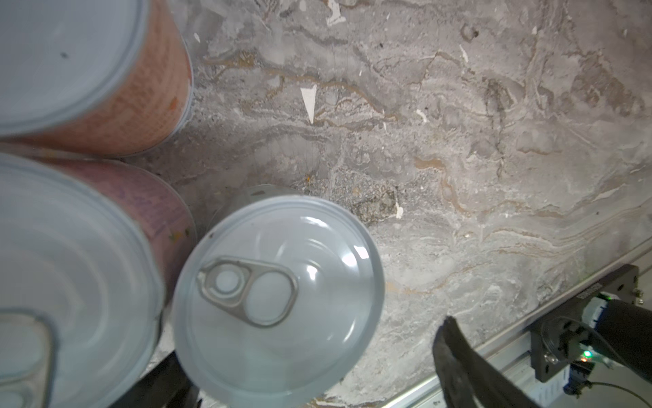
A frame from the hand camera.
Question: need to line the fingers up with the pink-labelled can seen at (x=70, y=264), which way, left or right?
Answer: left

Question: What's the move from fingertips to the orange-labelled can seen at (x=70, y=60), per gripper axis (centimeters)? No need to be exact. Just the number. Count left and down and forward as positive.
Answer: (6, -9, 0)

Question: From the hand camera, give the pink-labelled can seen at (x=70, y=264)'s vertical offset from the gripper centerline. Answer in centimeters. No need to be exact. Just the number. Positive means down.
Answer: -5

